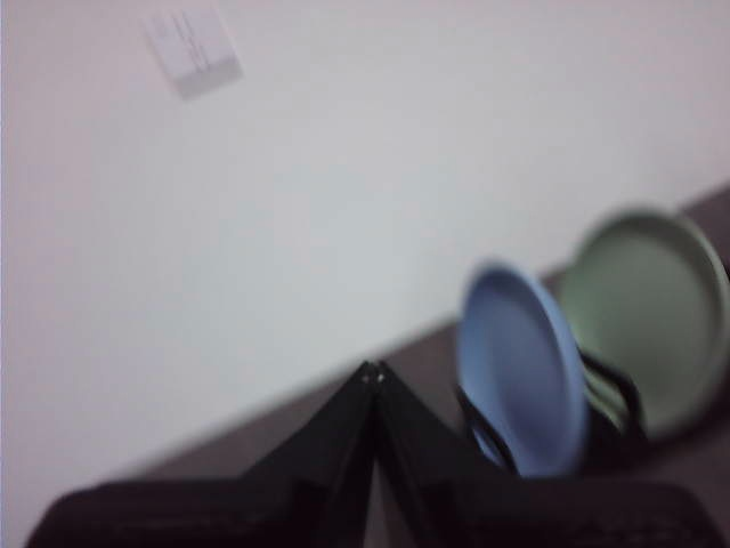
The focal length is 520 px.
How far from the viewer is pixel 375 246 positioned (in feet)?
2.52

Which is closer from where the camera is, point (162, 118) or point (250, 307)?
point (162, 118)

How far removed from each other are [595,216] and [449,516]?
33.59 inches

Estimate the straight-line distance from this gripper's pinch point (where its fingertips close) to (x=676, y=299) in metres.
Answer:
0.38

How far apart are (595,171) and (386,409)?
80.8cm

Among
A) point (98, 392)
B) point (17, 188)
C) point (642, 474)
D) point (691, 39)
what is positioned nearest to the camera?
point (642, 474)

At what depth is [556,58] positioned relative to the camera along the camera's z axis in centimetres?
75.8

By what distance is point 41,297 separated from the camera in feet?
2.29

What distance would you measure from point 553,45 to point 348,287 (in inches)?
18.13

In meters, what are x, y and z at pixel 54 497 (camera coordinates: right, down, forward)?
(-0.470, 0.326, 0.761)

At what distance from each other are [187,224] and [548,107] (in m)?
0.55

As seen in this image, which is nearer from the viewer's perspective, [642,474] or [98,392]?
[642,474]

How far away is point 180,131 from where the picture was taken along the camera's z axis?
68.5 cm

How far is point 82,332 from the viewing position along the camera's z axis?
0.72m

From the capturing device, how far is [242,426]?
789 millimetres

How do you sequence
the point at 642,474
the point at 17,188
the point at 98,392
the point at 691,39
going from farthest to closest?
the point at 691,39
the point at 98,392
the point at 17,188
the point at 642,474

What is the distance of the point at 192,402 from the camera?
0.77m

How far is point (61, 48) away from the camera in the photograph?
63.9cm

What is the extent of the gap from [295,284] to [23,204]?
1.191 ft

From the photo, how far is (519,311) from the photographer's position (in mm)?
436

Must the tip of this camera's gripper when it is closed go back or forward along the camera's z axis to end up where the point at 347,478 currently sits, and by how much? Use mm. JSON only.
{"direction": "back", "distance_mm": 45}

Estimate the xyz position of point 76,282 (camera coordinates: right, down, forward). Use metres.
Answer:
(-0.400, 0.010, 0.701)

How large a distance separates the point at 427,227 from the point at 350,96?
0.711ft

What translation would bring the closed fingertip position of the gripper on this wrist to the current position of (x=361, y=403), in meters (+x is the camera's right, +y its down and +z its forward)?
(-0.003, -0.001, -0.027)

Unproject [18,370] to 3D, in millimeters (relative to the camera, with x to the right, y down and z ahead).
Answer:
(-487, 131, 712)

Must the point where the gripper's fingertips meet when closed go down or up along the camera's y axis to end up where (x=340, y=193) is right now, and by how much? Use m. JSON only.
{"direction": "up", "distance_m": 0.144}

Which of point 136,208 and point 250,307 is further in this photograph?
point 250,307
